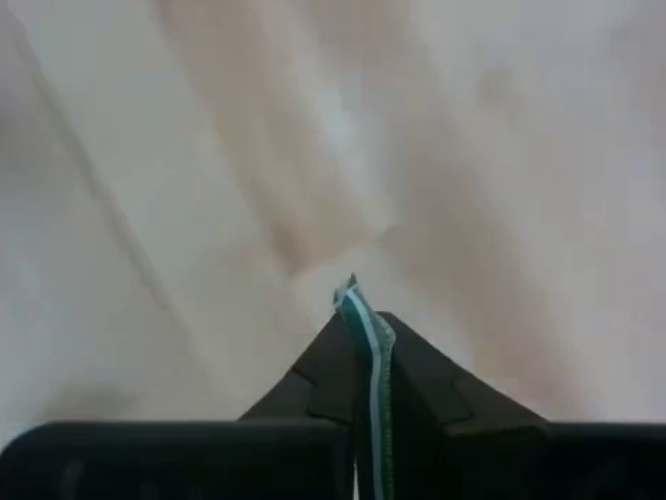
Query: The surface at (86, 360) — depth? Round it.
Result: I'd estimate 16 centimetres.
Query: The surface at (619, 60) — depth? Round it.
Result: I'd estimate 18 centimetres.
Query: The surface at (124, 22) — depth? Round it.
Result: I'd estimate 16 centimetres.
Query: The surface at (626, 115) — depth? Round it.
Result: I'd estimate 18 centimetres.
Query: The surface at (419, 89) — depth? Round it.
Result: I'd estimate 17 centimetres.
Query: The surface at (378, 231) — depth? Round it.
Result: I'd estimate 17 centimetres.
